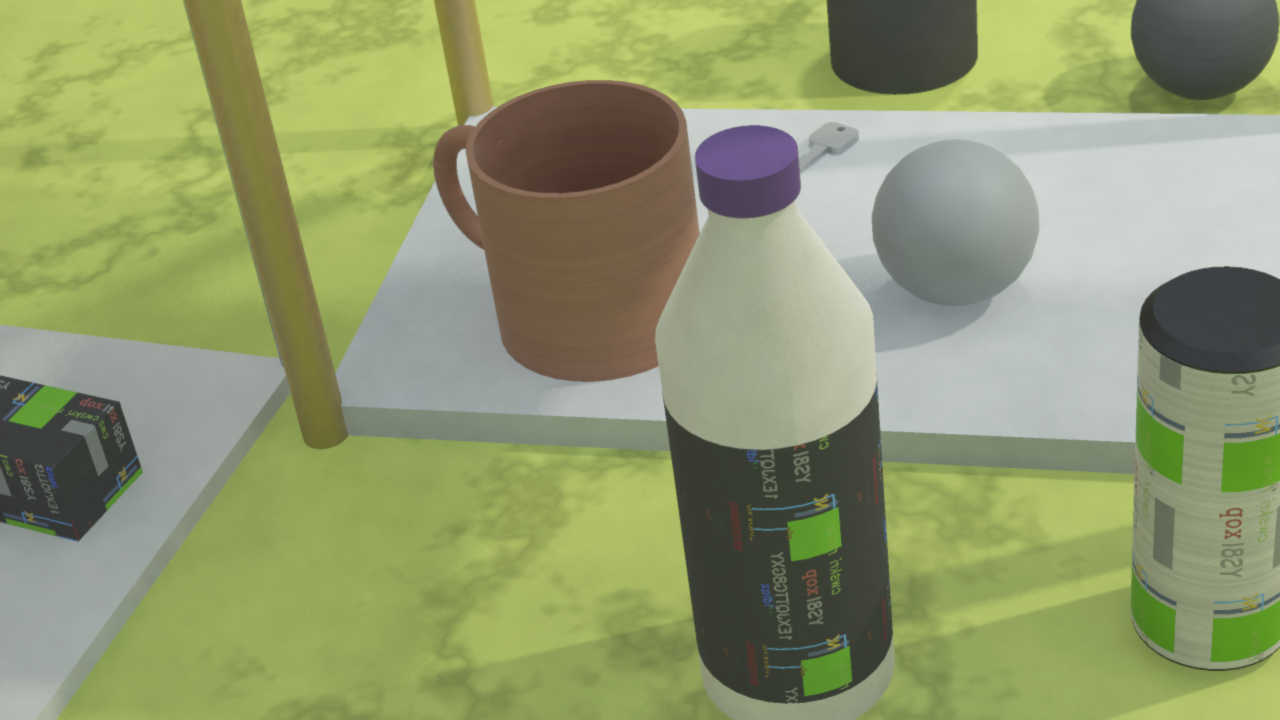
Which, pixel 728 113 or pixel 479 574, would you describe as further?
pixel 728 113

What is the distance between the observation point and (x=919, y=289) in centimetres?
85.4

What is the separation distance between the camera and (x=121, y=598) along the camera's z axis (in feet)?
2.631

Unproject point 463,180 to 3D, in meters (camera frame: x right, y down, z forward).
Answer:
(-0.082, -0.083, 0.999)

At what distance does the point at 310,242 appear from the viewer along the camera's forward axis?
39.37 inches

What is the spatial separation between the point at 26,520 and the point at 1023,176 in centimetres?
41.2

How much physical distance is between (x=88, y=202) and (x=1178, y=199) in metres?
0.516

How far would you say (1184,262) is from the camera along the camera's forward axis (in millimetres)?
883

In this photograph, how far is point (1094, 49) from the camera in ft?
3.470

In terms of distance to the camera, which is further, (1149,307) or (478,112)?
(478,112)

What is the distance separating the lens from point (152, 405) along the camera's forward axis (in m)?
0.897

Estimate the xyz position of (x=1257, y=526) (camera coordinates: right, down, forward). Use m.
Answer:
(0.195, 0.052, 0.680)

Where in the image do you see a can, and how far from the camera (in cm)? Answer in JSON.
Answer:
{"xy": [1208, 470], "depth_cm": 66.7}

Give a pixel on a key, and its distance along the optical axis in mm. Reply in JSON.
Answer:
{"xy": [828, 142], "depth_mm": 981}

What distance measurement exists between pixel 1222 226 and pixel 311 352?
0.379m

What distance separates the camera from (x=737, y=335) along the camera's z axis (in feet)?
2.077

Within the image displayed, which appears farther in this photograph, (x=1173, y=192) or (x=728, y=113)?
(x=728, y=113)

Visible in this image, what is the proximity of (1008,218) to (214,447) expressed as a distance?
329 millimetres

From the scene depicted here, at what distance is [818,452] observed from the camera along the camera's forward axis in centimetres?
65.1
